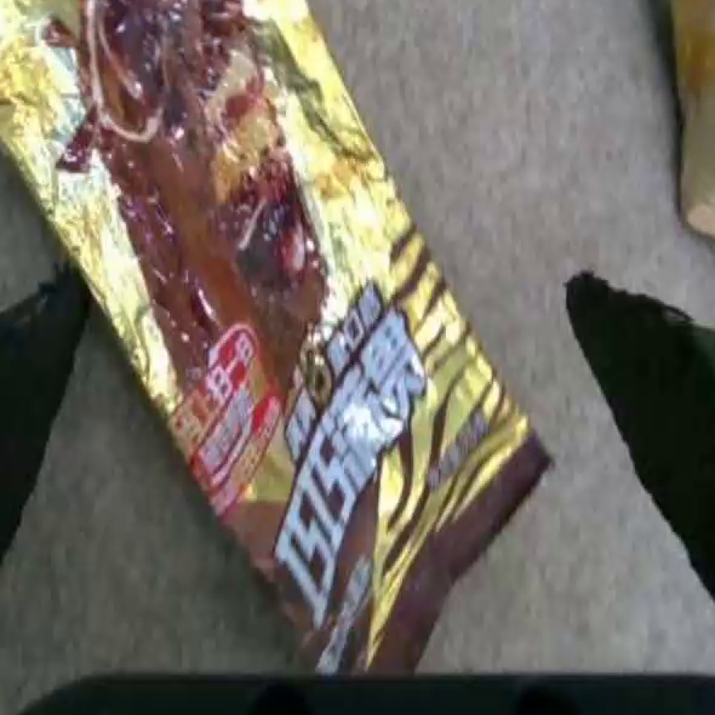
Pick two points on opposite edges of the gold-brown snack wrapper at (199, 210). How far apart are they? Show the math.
Real span ≈ 6.6 cm
Endpoints: (88, 279), (357, 115)
Span in the image = √((357 − 88)² + (279 − 115)²) = 315 px
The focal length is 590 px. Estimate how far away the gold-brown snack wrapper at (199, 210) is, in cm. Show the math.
Depth = focal length × real span ÷ span in the image = 590 × 6.6 ÷ 315 = 12.4 cm
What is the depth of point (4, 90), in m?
0.12
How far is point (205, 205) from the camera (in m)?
0.12
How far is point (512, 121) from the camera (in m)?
0.18
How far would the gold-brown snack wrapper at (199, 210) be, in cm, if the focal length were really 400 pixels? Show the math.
Depth = focal length × real span ÷ span in the image = 400 × 6.6 ÷ 315 = 8.4 cm
